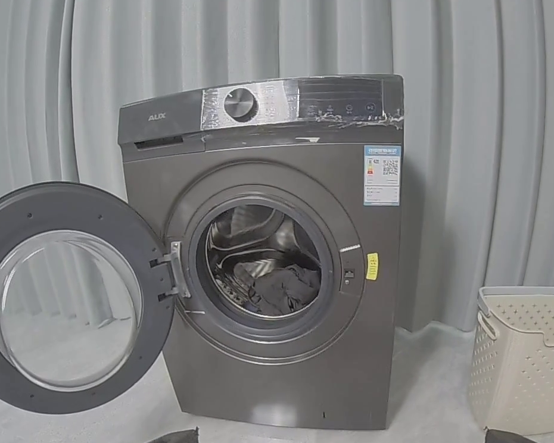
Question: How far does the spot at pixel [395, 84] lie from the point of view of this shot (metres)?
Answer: 0.512 metres.

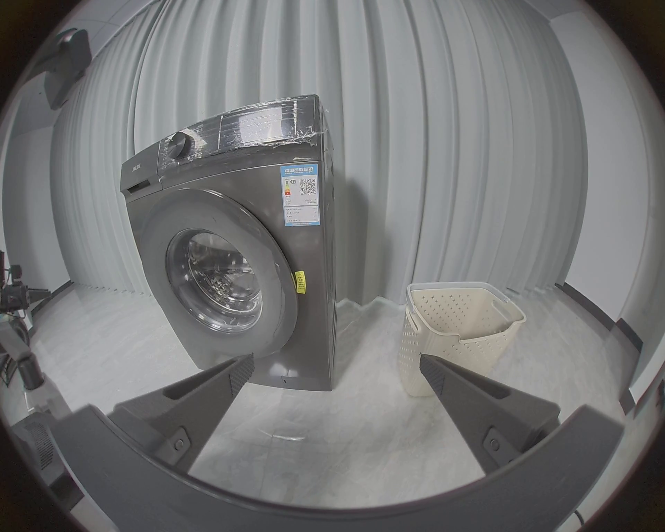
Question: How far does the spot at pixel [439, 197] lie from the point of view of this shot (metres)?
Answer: 0.800 metres.

